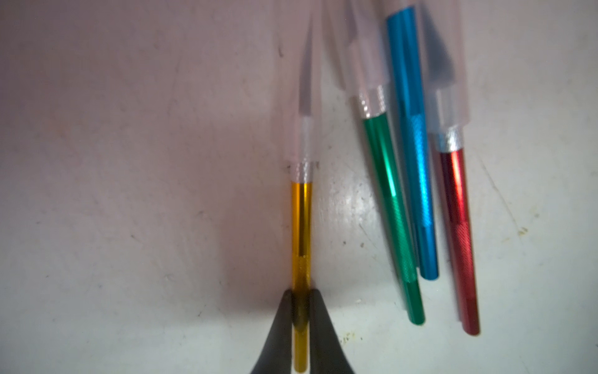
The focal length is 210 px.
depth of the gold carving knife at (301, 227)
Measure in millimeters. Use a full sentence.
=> From where the picture was taken, the gold carving knife at (301, 227) is about 81 millimeters away.
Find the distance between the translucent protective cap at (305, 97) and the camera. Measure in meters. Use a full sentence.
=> The translucent protective cap at (305, 97) is at a depth of 0.068 meters.
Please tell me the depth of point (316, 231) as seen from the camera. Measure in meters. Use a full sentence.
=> The distance between the lens and point (316, 231) is 0.085 meters.
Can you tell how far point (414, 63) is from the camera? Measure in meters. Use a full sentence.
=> The camera sees point (414, 63) at a depth of 0.063 meters.
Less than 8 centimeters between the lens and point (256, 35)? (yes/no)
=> yes
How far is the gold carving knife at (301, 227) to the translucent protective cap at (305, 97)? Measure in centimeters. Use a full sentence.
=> As the crow flies, the gold carving knife at (301, 227) to the translucent protective cap at (305, 97) is 4.4 centimeters.
